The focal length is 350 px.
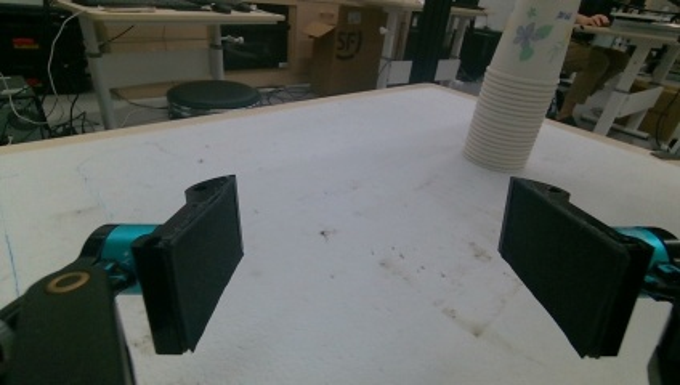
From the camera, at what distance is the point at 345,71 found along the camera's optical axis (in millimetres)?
2626

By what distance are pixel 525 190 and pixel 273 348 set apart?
14.0 cm

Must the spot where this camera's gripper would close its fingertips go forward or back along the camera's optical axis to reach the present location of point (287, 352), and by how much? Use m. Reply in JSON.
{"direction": "forward", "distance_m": 0.060}

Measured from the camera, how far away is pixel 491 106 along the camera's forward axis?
1.210ft

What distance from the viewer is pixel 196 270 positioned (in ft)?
0.244

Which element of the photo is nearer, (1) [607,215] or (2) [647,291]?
(2) [647,291]

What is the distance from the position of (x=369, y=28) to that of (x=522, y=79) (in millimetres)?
2455

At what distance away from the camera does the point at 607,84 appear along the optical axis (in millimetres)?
2588

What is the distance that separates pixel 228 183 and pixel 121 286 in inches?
1.40

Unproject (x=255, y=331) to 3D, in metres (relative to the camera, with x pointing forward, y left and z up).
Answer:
(0.182, 0.044, -0.073)

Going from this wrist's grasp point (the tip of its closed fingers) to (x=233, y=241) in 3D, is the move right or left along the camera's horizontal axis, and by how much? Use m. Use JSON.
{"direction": "left", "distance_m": 0.039}

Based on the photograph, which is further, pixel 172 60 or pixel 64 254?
pixel 172 60

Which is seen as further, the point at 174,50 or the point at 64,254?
the point at 174,50

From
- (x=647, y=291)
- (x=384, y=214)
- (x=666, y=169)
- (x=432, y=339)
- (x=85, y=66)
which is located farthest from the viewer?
(x=85, y=66)

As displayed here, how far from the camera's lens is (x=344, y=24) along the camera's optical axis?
245.6 cm

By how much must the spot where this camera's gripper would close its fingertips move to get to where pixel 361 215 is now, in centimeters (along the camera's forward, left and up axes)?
(17.2, -0.8, -1.1)

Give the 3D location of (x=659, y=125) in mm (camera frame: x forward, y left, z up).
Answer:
(2630, -2433, 508)

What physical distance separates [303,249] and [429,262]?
3.45 inches

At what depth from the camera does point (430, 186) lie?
34.0 centimetres

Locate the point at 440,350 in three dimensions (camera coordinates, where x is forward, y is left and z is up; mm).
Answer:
(184, -53, -84)

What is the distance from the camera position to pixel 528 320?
8.19 inches

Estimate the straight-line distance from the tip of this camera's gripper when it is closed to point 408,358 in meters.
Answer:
0.104

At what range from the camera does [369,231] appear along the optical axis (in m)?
0.267

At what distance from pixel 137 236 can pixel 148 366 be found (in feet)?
0.391

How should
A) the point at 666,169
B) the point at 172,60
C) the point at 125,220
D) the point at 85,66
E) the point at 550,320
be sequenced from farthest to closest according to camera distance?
the point at 85,66 → the point at 172,60 → the point at 666,169 → the point at 125,220 → the point at 550,320

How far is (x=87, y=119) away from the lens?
1767 millimetres

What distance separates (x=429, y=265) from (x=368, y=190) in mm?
104
